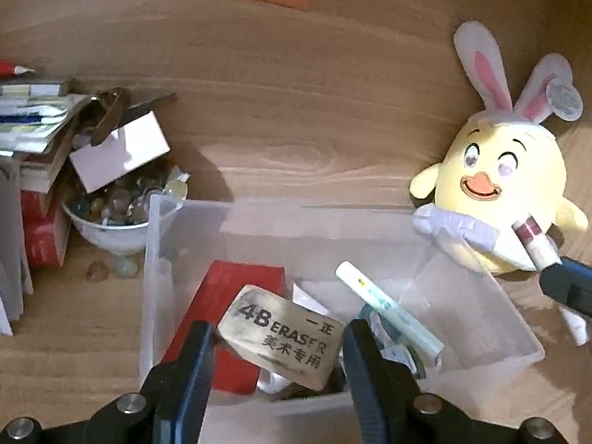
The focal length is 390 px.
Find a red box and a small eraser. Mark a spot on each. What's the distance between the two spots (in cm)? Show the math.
Red box: pixel (237, 376), depth ≈ 19.3 cm
Small eraser: pixel (293, 342), depth ≈ 12.2 cm
Difference in the image plane ≈ 4.8 cm
Depth difference = 19.3 - 12.2 = 7.1 cm
Distance = √(difference in the image plane² + depth difference²) = √(4.8² + 7.1²) = 8.6 cm
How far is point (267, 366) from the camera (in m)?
0.12
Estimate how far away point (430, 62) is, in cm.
36.7
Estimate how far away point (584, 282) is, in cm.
15.1
